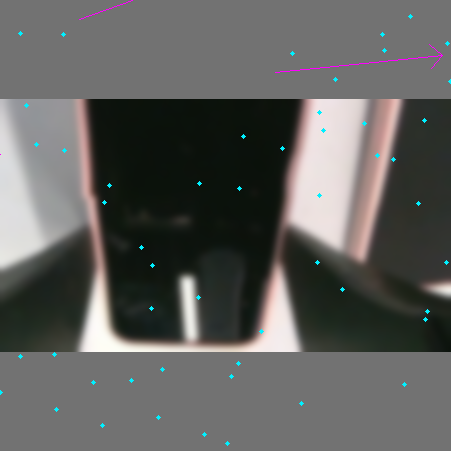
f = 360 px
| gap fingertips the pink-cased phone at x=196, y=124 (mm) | 49 |
